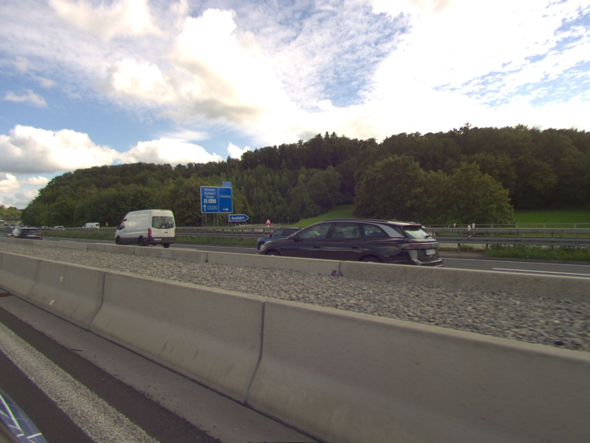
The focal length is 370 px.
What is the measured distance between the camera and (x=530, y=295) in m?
3.91

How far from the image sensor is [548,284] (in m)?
3.93

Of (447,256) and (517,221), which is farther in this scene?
(517,221)

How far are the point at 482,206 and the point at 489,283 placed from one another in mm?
36275

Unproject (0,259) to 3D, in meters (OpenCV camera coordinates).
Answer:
(-8.11, 1.01, 10.15)

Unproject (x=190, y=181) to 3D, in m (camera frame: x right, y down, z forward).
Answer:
(-22.25, -8.21, 78.04)

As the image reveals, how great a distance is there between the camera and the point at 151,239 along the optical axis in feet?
77.2

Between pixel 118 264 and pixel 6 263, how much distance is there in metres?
4.12

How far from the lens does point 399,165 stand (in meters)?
43.7

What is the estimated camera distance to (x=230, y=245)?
2986 centimetres

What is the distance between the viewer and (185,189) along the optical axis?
7978 centimetres

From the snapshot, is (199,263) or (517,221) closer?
(199,263)

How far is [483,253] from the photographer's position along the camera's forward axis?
6392 millimetres

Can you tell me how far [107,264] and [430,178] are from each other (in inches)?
1537

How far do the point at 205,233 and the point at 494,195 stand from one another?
92.5 ft

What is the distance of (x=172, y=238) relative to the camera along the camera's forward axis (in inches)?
883

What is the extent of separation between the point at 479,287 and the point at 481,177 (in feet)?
127

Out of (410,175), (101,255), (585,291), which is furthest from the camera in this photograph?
(410,175)

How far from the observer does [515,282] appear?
4.09 m

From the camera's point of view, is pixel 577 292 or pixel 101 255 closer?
pixel 577 292

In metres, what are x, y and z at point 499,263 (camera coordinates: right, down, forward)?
(3.62, 0.72, 6.50)

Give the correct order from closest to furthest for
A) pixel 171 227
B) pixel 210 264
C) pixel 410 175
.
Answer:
1. pixel 210 264
2. pixel 171 227
3. pixel 410 175

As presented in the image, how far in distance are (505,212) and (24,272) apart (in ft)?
133
